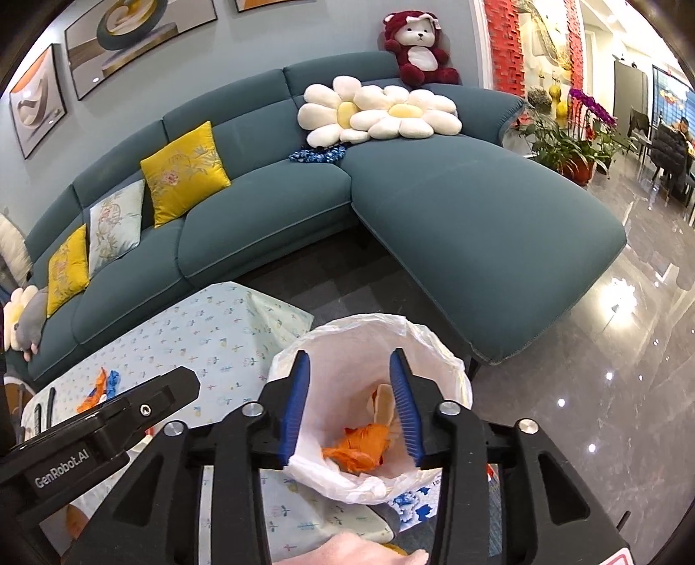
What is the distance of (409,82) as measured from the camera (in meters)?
1.227

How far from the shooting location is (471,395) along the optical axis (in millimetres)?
290

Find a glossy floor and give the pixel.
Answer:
[608, 391]

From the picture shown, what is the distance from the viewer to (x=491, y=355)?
1.503 feet

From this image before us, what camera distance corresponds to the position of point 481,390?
70.1 centimetres

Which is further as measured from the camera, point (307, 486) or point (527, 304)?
point (527, 304)

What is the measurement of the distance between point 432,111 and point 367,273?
844 millimetres

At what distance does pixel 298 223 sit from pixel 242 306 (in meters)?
0.500

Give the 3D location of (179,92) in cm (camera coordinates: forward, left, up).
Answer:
(95.4, 94.5, 110.6)

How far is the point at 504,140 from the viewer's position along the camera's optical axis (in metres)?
1.173

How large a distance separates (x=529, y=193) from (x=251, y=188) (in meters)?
0.978

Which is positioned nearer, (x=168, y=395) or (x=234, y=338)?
(x=168, y=395)

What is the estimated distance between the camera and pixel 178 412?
0.348m

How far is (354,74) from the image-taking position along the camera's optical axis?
1.170 m

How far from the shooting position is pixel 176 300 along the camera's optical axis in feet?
2.900

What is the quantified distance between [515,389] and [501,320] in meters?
0.399

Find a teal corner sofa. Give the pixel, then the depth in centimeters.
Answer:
(478, 209), 59.8 centimeters

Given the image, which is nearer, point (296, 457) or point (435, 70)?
point (296, 457)

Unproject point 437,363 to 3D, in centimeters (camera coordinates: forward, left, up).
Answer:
(33.6, -11.7, -9.4)

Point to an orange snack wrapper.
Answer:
(361, 448)
